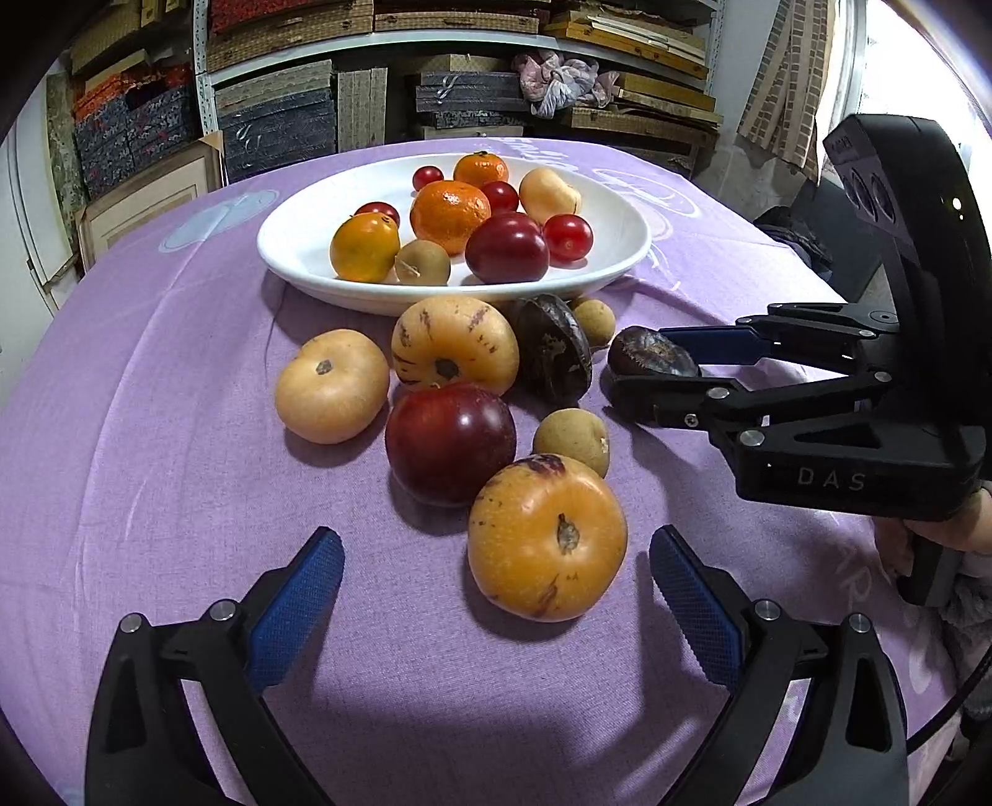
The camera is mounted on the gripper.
<question>If one arm comes in from the left edge of the photo and another from the right, which arm is nearer to the white plate at (294, 236), right or left?</question>
<answer>left</answer>
<question>Which side edge of the image is the white plate at (294, 236) not close to, right or left?</question>
<answer>right</answer>
